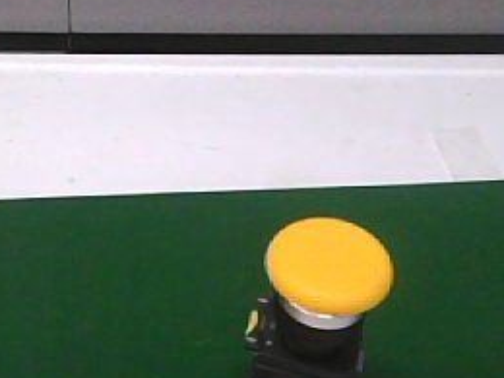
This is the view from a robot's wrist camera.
Verify: width of the yellow button located at (x=326, y=262) > 0.6 inches? -> yes
